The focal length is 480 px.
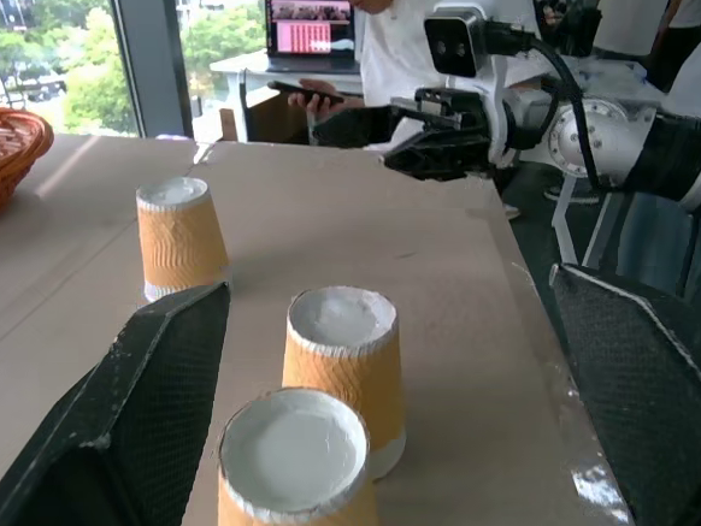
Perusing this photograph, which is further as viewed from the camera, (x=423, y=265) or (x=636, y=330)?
(x=423, y=265)

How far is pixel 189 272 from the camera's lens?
1.192 feet

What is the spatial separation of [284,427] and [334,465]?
2.4 cm

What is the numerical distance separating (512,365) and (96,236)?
15.52 inches

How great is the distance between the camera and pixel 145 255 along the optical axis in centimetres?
36.6

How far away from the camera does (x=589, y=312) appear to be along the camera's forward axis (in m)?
0.09

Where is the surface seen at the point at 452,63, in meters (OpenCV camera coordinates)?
(0.075, -0.148, 0.350)

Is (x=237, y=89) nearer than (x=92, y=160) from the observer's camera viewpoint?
No

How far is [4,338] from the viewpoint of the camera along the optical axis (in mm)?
332

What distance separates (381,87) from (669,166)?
2.435 ft

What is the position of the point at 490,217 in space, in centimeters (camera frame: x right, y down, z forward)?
(15.5, -5.0, 52.4)

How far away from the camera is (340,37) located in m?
1.30

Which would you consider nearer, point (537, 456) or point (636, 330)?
point (636, 330)

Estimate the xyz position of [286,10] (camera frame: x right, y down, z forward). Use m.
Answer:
(-0.174, -0.684, 1.277)

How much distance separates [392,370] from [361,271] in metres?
0.19

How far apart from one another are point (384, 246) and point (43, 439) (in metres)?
0.41

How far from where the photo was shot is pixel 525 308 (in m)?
0.38

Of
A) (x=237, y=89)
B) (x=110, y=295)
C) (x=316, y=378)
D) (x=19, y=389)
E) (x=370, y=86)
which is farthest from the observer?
(x=237, y=89)

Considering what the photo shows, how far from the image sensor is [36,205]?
0.51m

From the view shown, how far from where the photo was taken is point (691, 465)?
0.201ft

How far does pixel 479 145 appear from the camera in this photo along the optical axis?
33.8cm

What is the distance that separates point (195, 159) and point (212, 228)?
1.044ft

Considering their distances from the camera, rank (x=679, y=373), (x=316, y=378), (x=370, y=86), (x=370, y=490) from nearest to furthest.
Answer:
(x=679, y=373)
(x=370, y=490)
(x=316, y=378)
(x=370, y=86)
